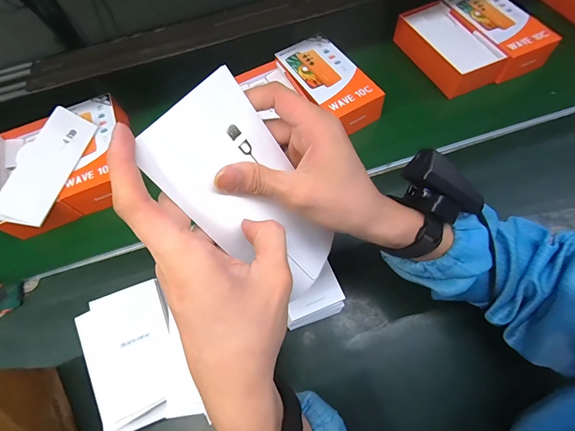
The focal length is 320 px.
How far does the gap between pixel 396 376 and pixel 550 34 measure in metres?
0.586

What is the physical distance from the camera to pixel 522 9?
1.740ft

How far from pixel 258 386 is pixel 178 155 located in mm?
141

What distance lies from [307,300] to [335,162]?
0.639ft

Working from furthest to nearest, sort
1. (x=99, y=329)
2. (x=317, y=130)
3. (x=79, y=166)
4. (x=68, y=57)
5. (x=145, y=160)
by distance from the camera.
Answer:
(x=68, y=57)
(x=79, y=166)
(x=99, y=329)
(x=317, y=130)
(x=145, y=160)

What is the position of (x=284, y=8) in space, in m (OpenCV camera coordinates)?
(-0.007, -0.444, 0.661)

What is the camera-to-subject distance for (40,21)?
3.320 feet

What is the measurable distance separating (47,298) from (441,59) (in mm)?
698

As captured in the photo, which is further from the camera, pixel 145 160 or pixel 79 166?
pixel 79 166

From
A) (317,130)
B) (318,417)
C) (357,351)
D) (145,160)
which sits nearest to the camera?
(145,160)

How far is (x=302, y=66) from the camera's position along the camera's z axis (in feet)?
1.732

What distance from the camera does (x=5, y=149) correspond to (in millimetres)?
526

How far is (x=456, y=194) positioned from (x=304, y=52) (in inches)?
15.89

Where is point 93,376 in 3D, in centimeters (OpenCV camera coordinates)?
(-19.4, 16.1, 33.0)

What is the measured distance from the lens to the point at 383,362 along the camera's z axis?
1.308 ft

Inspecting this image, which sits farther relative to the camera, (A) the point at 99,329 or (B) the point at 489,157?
(B) the point at 489,157

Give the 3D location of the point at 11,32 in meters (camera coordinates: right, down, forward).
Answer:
(-0.871, -0.580, 0.996)

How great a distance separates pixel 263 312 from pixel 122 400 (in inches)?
10.18

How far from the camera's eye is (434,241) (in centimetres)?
27.1

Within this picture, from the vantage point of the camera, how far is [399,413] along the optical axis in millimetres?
377

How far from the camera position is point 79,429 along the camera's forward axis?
377 millimetres

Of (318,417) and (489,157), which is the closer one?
(318,417)

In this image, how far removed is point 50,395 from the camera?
371mm
